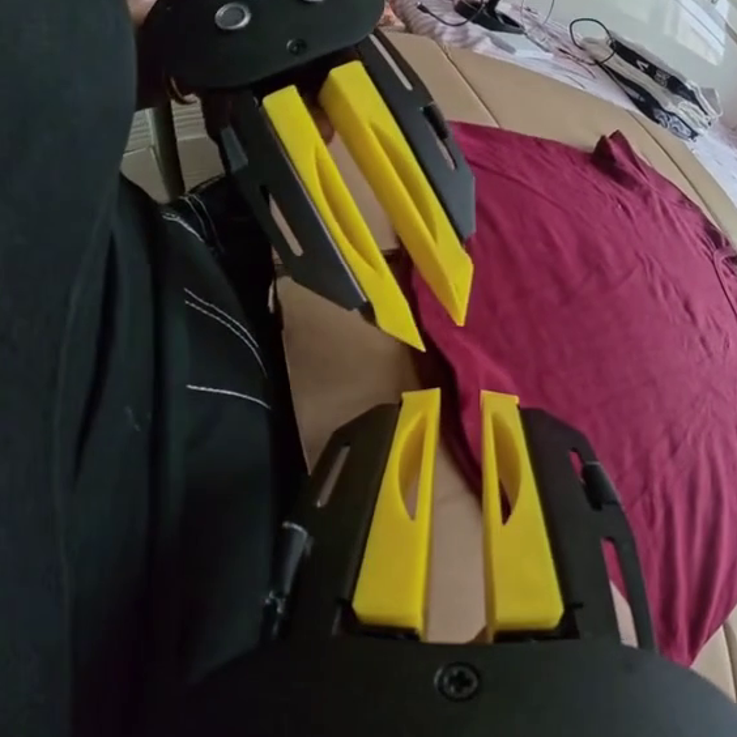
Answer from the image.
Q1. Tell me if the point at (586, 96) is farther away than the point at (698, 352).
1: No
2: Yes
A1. 2: Yes

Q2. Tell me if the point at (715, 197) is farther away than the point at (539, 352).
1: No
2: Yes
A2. 2: Yes

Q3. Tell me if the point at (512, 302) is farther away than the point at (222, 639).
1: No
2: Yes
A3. 2: Yes

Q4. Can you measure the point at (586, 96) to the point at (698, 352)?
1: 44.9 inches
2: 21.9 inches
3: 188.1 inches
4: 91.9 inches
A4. 2: 21.9 inches

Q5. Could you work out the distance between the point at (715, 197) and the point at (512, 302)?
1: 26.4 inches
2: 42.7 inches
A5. 1: 26.4 inches

